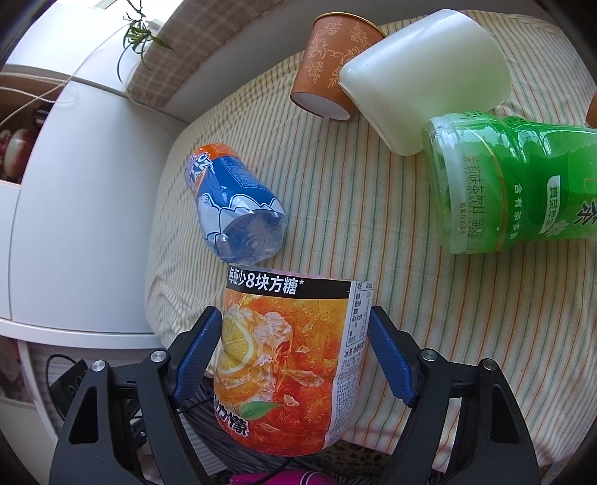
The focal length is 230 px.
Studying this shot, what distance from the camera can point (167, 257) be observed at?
34.7 centimetres

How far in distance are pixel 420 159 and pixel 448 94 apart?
0.193 feet

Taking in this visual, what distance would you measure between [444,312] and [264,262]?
0.150 meters

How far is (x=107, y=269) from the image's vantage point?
1.384 ft

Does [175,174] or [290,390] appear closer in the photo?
[290,390]

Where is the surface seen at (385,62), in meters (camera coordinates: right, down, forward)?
(0.045, -0.091, 0.079)

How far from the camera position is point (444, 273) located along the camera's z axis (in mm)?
113

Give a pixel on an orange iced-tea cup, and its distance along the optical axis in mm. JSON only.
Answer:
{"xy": [287, 358], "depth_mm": 83}

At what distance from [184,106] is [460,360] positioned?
700mm

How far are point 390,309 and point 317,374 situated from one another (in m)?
0.070

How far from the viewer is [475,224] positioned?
0.063 meters

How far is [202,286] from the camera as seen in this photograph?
0.265 m

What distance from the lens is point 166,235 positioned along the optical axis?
36.5 centimetres

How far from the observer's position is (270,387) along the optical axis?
0.081 metres

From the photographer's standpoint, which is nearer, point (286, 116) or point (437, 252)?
point (437, 252)

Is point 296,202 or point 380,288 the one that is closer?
point 380,288

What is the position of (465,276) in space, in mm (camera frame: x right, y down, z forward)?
(98, 17, 105)

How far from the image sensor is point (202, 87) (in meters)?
0.406
